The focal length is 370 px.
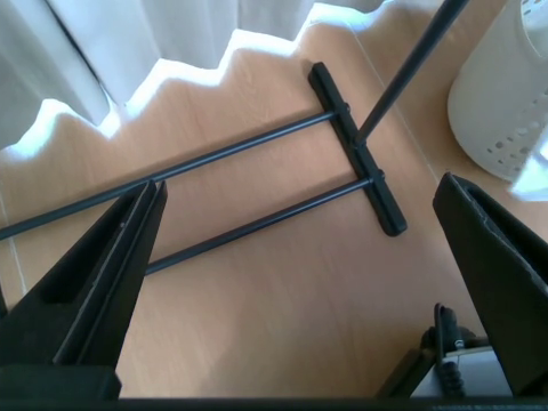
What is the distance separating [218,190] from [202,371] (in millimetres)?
348

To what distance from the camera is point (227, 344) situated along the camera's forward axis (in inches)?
27.19

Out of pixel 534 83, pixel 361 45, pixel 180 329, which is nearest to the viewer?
pixel 534 83

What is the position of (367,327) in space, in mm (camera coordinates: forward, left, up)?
(716, -178, -233)

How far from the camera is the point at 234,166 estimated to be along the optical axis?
2.599 ft

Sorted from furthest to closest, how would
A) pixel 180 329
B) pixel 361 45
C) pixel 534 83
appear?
pixel 361 45 → pixel 180 329 → pixel 534 83

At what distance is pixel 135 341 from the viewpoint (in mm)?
680

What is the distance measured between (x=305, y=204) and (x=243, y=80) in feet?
1.07

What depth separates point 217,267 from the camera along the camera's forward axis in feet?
2.40

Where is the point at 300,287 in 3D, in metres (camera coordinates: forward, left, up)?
(0.730, -0.052, -0.159)

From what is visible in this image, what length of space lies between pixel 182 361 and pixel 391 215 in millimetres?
485

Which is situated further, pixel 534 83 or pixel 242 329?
pixel 242 329

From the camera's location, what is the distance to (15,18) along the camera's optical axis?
0.51 metres

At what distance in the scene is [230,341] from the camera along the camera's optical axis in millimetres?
692

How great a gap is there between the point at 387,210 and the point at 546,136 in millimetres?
292

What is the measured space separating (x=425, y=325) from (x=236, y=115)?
580 millimetres

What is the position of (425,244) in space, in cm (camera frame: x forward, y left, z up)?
(77.2, -31.2, -8.1)

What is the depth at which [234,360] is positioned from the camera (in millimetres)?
683

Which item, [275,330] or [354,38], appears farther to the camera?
[354,38]

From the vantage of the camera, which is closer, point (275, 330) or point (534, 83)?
point (534, 83)

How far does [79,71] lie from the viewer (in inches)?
24.86

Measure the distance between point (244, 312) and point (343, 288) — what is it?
19.6cm

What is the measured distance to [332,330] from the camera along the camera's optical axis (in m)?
0.71
